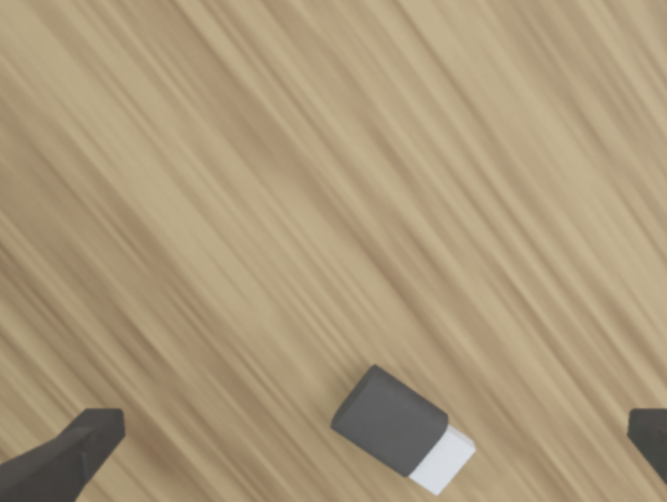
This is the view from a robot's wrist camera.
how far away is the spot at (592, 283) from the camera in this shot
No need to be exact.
19 centimetres.
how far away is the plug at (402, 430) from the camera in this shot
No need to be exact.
20 centimetres.
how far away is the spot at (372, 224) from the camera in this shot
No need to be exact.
20 centimetres.
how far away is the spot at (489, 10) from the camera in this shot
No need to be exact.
18 centimetres.
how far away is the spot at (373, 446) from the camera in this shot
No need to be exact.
20 centimetres.
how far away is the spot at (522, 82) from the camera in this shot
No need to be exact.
18 centimetres.
